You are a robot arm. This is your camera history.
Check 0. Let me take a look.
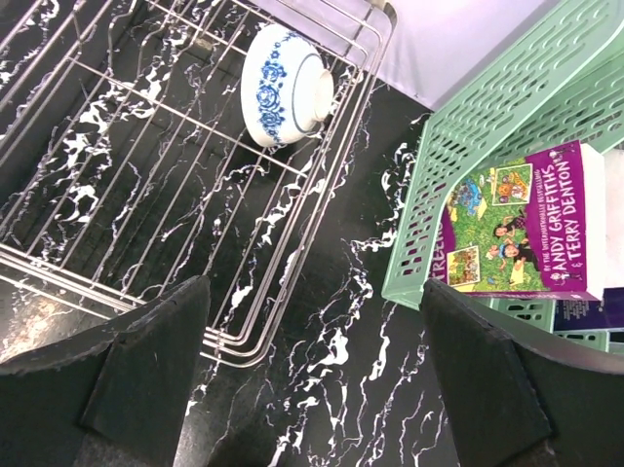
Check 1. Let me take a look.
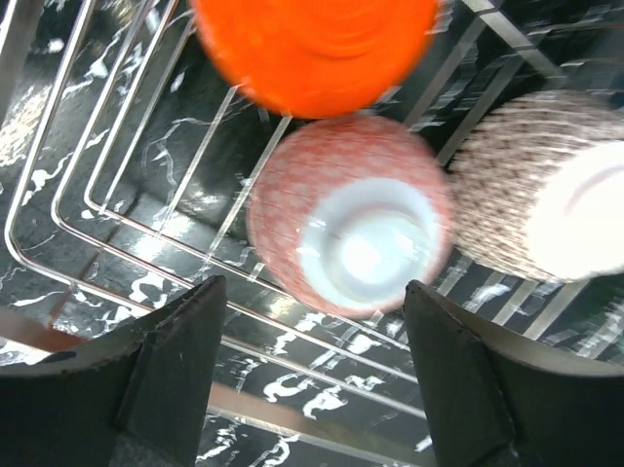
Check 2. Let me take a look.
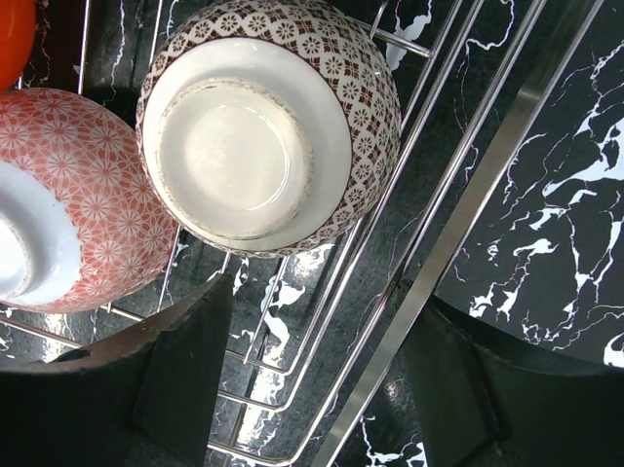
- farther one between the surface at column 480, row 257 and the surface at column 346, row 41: The surface at column 480, row 257
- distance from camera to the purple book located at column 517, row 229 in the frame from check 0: 0.354 m
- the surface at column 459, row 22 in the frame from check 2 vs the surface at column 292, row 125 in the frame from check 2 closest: The surface at column 292, row 125 in the frame from check 2
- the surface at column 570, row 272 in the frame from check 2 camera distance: 0.222 m
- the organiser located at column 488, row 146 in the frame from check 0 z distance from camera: 0.361 m
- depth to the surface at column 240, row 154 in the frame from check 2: 0.123 m
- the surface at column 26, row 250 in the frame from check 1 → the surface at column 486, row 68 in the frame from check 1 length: 0.301 m
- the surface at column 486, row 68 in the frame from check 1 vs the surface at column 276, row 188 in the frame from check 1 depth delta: 0.047 m
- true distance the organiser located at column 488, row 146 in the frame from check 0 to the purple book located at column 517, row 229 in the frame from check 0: 0.083 m
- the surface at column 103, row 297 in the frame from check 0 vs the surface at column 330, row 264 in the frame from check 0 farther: The surface at column 330, row 264 in the frame from check 0
